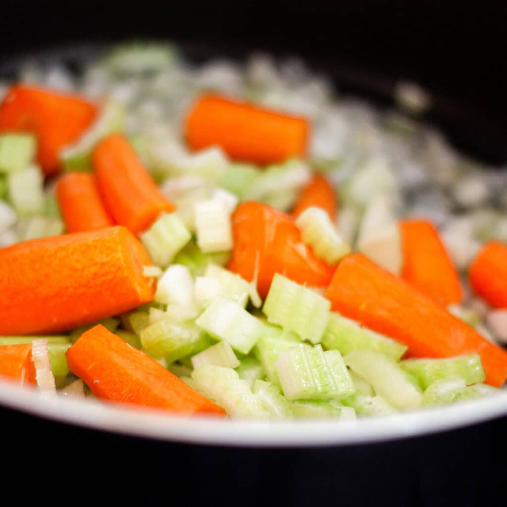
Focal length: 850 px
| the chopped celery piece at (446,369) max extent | 0.022 m |
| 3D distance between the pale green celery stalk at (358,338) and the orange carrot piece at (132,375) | 0.064 m |
